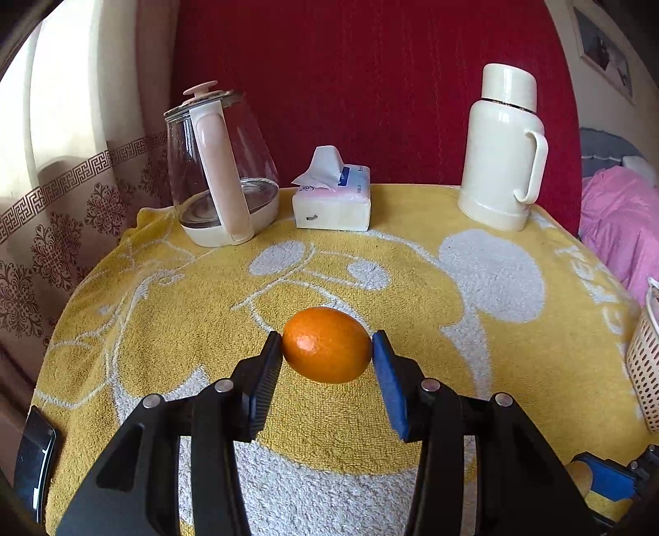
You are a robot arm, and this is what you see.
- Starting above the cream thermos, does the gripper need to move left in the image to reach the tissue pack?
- yes
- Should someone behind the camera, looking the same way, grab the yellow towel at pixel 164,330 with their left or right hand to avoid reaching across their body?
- left
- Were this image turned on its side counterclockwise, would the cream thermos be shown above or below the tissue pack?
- above
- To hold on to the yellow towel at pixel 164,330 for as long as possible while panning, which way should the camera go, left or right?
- left
